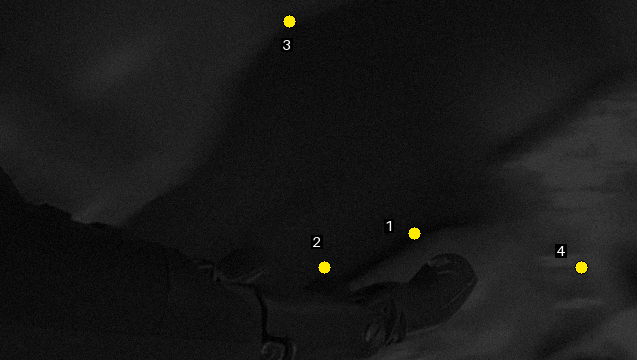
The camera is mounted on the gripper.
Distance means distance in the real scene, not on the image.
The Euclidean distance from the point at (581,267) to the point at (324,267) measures 0.28 m.
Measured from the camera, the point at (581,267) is 0.50 m away.
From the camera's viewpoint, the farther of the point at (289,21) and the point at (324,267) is the point at (324,267).
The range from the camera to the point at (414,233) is 0.36 m.
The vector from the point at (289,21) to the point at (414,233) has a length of 0.18 m.
